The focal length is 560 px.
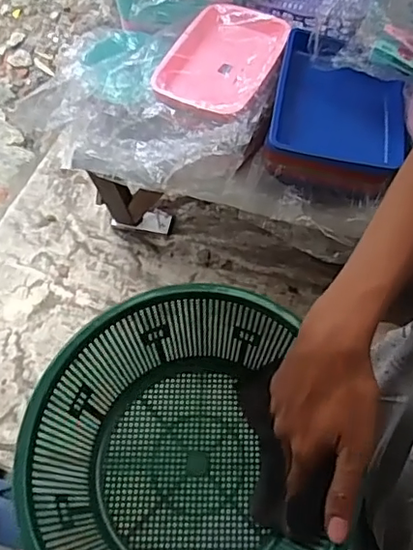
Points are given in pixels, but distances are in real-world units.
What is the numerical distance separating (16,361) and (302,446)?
4.163ft

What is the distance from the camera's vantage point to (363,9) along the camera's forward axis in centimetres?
103.9

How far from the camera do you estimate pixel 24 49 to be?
79.97 inches

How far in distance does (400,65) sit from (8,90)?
4.751 ft

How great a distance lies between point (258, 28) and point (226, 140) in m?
0.325

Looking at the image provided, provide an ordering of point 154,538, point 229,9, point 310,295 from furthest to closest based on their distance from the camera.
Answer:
point 310,295
point 229,9
point 154,538

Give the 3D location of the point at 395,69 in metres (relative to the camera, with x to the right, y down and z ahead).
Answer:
(0.351, -0.383, 0.992)

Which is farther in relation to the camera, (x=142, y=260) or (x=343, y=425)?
(x=142, y=260)

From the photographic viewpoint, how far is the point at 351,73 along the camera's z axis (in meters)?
1.081

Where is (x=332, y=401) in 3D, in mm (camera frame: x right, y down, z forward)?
(91, 90, 414)

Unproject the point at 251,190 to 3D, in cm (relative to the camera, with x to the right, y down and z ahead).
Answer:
(9.9, -18.3, 120.7)

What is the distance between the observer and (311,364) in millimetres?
422

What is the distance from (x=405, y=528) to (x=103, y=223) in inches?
55.22

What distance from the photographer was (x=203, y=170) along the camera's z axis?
43.28 inches

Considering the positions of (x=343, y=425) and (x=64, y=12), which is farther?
(x=64, y=12)

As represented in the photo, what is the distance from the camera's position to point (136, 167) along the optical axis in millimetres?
1115

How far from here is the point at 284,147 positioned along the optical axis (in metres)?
1.034

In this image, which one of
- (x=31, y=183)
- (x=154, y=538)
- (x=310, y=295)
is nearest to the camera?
(x=154, y=538)

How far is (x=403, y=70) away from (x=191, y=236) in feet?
2.768

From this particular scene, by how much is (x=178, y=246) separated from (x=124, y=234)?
0.168m

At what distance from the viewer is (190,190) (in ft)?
3.865

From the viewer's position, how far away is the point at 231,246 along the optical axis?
1.641 meters

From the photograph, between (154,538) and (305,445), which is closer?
(305,445)
